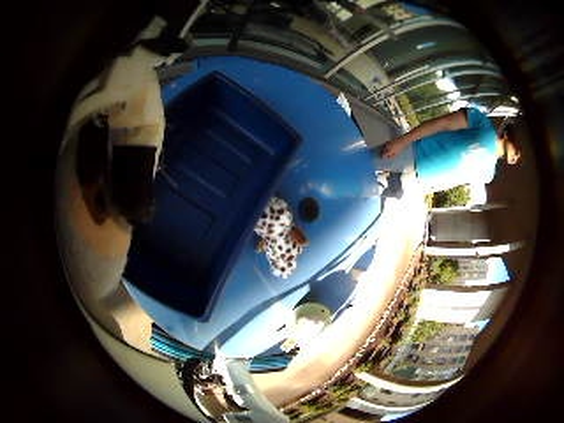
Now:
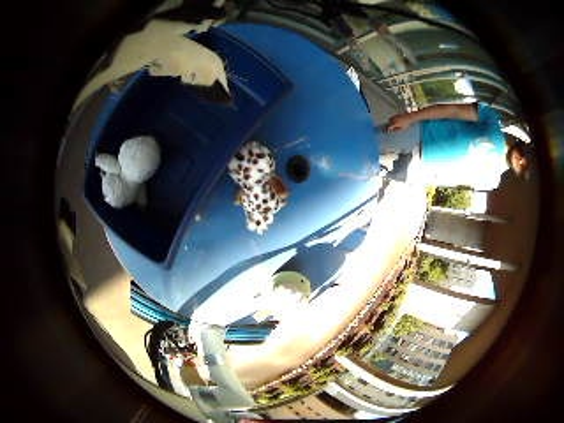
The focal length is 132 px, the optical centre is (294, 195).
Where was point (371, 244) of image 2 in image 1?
[379, 261]
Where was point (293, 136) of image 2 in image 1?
[301, 180]
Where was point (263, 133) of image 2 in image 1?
[275, 181]
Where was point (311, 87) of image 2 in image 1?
[311, 127]
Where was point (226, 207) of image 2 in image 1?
[248, 255]
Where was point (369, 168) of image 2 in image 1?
[369, 192]
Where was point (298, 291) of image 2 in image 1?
[321, 321]
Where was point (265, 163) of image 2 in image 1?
[285, 217]
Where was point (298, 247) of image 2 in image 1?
[315, 280]
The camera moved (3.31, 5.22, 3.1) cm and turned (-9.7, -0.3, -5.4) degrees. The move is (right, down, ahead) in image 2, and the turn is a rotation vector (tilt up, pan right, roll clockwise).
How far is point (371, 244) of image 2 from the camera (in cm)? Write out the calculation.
Same point in image 1: (379, 261)
Lens distortion: too large to triangulate
Estimated depth ≈ 243.2 cm
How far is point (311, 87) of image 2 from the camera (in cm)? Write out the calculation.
Same point in image 1: (311, 127)
Lens distortion: too large to triangulate
Estimated depth ≈ 34.2 cm
